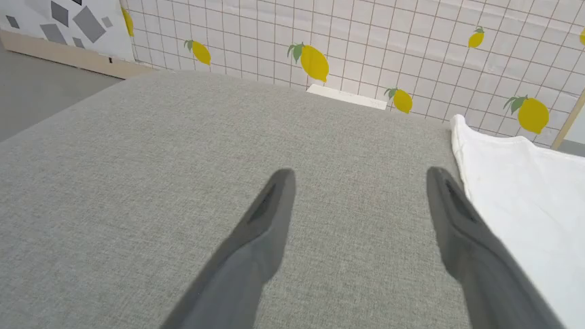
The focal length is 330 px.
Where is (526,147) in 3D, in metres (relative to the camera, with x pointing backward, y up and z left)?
(-0.344, 0.019, -0.265)

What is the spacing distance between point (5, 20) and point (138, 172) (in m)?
1.345

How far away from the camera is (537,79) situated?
0.727 m

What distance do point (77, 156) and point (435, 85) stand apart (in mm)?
787

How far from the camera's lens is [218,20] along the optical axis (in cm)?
94.5

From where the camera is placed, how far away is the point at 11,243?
0.225m

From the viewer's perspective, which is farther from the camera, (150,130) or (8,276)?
(150,130)

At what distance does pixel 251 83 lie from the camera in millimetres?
436

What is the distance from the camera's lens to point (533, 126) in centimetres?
79.0

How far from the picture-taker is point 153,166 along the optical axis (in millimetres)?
290

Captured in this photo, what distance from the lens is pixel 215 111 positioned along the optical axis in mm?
370

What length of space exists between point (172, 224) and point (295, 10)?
2.477ft

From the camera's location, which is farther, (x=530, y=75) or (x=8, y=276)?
(x=530, y=75)

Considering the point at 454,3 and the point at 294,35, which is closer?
the point at 454,3

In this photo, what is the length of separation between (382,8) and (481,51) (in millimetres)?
261

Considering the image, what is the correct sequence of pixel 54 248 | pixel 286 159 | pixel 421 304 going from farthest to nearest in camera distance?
pixel 286 159
pixel 54 248
pixel 421 304

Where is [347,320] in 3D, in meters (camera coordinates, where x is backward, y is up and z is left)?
(-0.185, -0.087, -0.030)

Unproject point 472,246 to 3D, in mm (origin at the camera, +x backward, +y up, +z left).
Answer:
(-83, -22, -47)

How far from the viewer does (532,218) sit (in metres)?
0.248

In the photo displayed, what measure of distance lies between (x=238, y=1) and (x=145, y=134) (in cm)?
69.1

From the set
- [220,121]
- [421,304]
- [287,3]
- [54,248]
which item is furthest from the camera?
[287,3]

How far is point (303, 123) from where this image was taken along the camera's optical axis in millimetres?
357

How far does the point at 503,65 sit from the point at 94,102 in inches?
32.40
